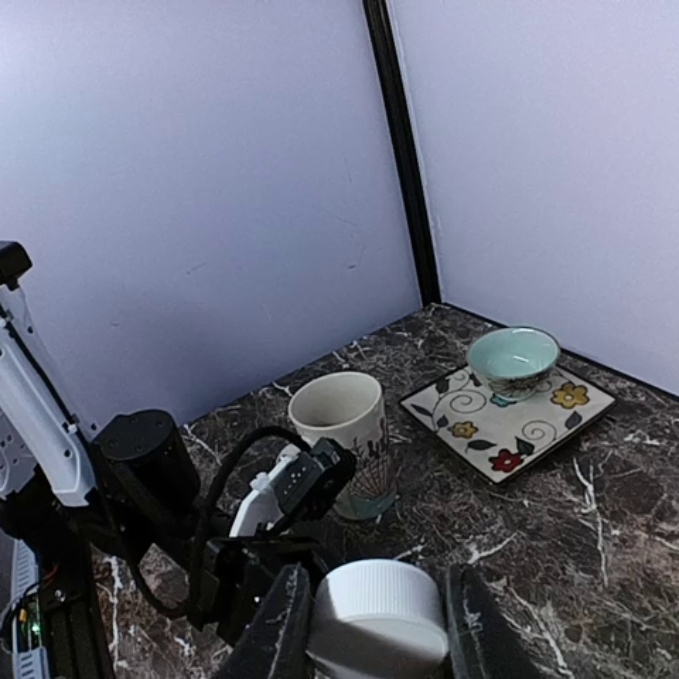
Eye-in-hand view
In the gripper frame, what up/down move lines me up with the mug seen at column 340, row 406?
19.1cm down
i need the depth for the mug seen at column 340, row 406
50.2cm
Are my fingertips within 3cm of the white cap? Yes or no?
yes
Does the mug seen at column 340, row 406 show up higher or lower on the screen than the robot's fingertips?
higher
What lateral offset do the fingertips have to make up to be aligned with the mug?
3.9cm to the left
